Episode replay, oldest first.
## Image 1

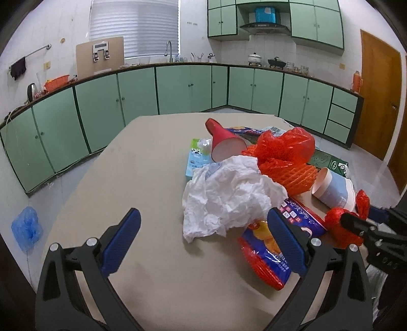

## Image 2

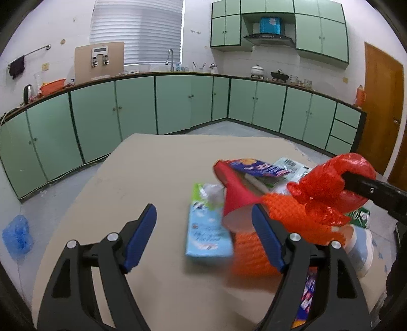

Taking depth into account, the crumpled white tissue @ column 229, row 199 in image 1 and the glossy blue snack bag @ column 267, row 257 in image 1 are 2.8 in apart.
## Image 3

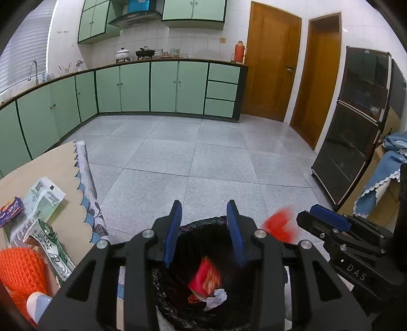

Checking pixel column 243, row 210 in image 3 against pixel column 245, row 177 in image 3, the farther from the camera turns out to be pixel column 245, row 177 in image 3.
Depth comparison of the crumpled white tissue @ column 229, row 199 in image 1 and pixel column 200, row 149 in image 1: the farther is pixel column 200, row 149 in image 1.
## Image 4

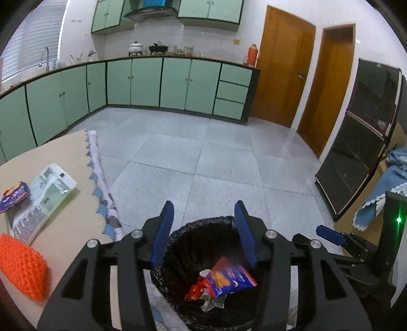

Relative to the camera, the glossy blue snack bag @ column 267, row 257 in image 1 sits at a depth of 4.8 in.
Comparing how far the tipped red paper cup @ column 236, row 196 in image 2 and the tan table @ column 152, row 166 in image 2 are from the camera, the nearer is the tipped red paper cup.
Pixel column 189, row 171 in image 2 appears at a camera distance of 13.1 in.
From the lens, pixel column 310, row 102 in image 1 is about 64.5 in away.
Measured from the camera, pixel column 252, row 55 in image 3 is 74.3 in away.
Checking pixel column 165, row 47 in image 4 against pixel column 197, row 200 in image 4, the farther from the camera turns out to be pixel column 165, row 47 in image 4.
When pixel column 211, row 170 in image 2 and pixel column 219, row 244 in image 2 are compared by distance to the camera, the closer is pixel column 219, row 244 in image 2.
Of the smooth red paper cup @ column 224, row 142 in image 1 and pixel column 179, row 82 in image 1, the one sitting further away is pixel column 179, row 82 in image 1.
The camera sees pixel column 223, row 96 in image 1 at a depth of 96.8 in.
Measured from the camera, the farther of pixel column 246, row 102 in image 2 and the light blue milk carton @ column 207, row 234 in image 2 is pixel column 246, row 102 in image 2.
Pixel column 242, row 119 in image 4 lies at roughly 77.9 in from the camera.
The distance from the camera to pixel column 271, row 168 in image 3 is 49.2 in.
